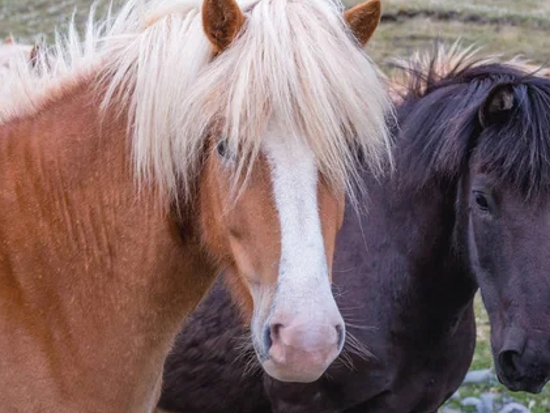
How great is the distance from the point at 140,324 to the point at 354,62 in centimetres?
106

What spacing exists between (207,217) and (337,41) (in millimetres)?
649

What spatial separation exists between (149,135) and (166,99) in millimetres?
137

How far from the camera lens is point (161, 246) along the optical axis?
558cm

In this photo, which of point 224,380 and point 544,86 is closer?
point 544,86

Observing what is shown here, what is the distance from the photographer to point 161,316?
5717 mm

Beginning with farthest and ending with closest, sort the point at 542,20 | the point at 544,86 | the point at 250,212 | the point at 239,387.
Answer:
the point at 542,20
the point at 239,387
the point at 544,86
the point at 250,212

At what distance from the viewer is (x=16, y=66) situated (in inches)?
246

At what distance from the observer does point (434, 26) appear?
160ft

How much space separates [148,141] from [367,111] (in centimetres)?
65

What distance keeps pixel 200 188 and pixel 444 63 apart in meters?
3.66

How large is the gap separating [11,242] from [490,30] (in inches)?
1753

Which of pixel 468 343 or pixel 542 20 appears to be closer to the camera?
pixel 468 343

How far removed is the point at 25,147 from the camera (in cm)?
577

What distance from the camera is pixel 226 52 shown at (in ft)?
17.0

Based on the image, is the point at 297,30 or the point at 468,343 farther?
the point at 468,343

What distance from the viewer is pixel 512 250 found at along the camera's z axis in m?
6.84

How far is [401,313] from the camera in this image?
304 inches

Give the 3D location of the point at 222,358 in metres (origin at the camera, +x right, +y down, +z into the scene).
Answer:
(-0.25, 0.72, 8.61)

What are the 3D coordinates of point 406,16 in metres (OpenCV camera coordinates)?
(3.69, -5.31, 50.85)

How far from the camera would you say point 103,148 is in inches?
223

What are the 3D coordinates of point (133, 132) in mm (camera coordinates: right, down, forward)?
(-423, -221, 5464)

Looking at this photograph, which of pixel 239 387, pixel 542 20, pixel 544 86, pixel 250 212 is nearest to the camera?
pixel 250 212
